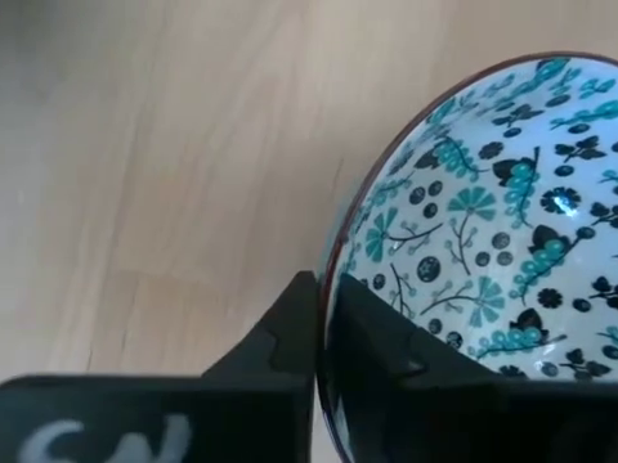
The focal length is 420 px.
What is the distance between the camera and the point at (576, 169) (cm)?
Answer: 14.5 cm.
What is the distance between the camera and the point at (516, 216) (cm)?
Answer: 15.4 cm.
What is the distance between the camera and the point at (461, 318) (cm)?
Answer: 15.2 cm.
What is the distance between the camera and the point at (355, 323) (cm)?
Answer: 8.1 cm.
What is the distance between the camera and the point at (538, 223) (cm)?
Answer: 15.5 cm.
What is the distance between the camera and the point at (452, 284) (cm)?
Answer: 15.1 cm.
